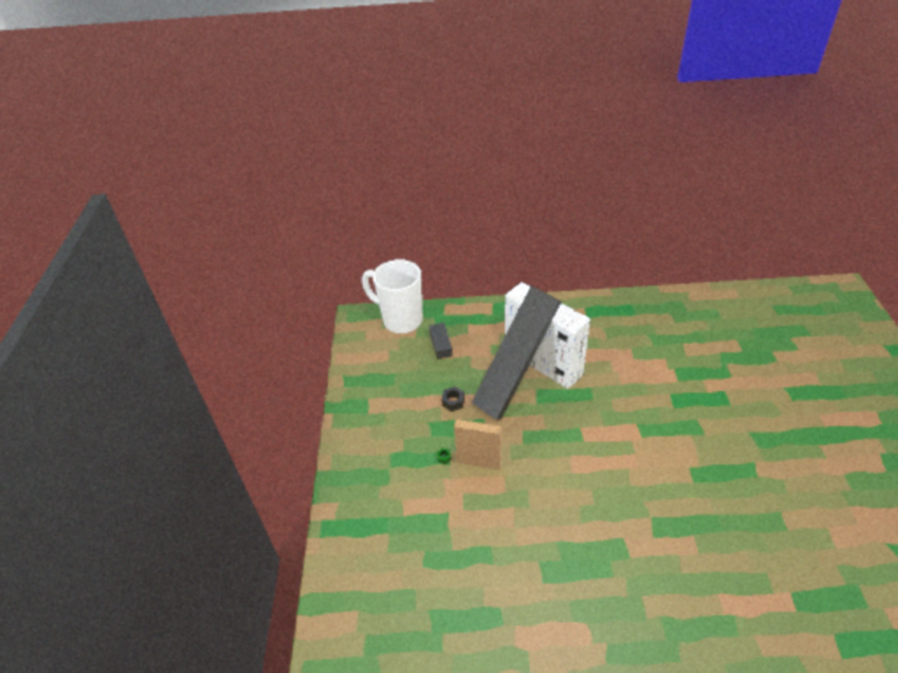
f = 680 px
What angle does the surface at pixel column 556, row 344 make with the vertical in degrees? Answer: 0
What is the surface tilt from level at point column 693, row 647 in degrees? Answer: 0
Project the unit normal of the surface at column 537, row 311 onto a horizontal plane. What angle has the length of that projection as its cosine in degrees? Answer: 43
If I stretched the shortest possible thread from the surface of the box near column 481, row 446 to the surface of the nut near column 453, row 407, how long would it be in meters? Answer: 0.079
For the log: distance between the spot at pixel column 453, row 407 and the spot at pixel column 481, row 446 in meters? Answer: 0.114
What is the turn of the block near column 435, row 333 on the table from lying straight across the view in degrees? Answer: 77
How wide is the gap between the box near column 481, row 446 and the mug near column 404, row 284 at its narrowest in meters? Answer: 0.261
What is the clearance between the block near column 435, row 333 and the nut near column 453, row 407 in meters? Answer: 0.076
